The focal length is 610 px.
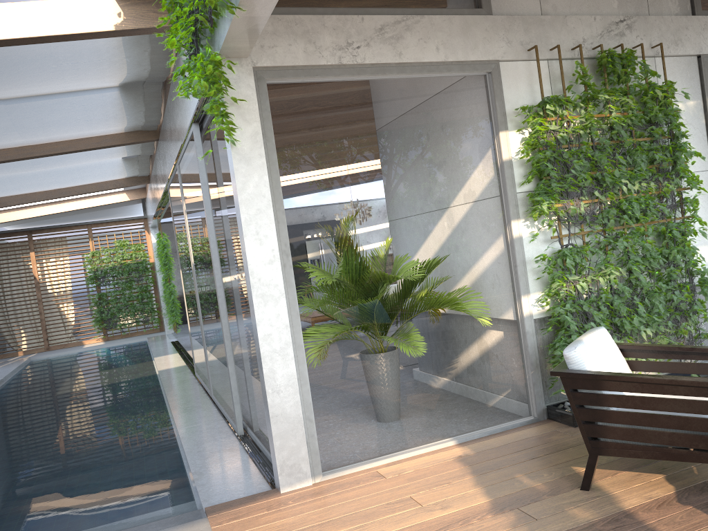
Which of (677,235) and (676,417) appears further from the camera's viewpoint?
(677,235)

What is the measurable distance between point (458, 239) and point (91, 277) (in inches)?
533

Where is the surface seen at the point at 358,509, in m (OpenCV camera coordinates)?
(0.03, 1.36, 3.42)

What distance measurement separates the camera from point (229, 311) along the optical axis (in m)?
5.39

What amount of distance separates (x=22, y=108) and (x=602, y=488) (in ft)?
22.4

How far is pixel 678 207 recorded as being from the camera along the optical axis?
15.9ft

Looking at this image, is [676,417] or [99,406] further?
[99,406]

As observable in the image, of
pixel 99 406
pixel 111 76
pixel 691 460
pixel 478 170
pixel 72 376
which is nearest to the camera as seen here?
pixel 691 460

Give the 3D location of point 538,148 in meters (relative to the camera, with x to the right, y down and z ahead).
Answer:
(1.33, -0.84, 4.43)

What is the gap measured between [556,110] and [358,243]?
175 centimetres

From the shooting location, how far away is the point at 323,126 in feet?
13.2

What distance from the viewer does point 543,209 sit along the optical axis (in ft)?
15.0

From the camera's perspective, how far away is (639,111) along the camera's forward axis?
4743 millimetres

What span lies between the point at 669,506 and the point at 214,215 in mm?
4039

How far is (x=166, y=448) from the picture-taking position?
548 centimetres

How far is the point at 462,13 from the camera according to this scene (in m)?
4.36

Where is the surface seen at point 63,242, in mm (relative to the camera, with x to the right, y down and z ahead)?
(-7681, -612, 16199)

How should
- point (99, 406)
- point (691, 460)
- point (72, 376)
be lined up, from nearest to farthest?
point (691, 460)
point (99, 406)
point (72, 376)

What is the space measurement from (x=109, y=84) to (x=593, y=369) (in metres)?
5.75

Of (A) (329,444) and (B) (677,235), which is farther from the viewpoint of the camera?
(B) (677,235)

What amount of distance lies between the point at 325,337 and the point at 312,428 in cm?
58

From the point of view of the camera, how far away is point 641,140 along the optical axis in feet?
15.1

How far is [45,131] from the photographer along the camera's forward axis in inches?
298
